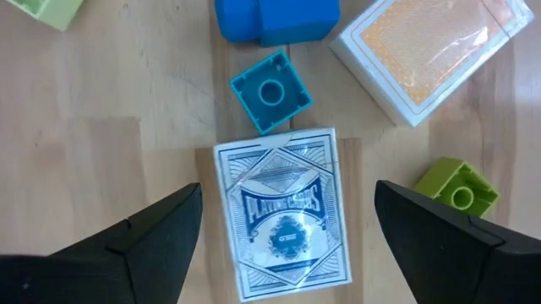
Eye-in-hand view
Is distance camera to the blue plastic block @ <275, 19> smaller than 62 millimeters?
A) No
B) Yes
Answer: A) No
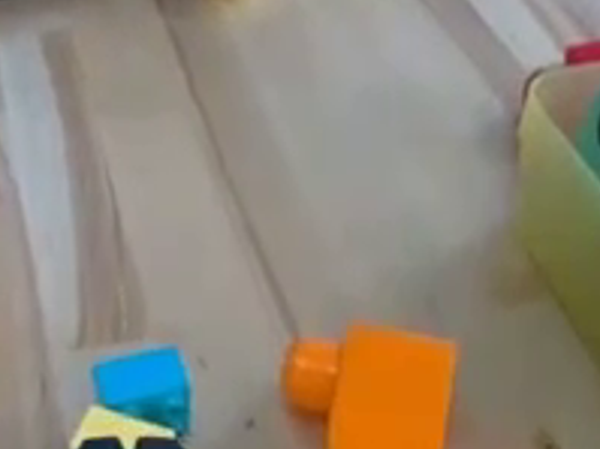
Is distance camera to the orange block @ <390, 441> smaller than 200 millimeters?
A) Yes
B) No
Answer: B) No
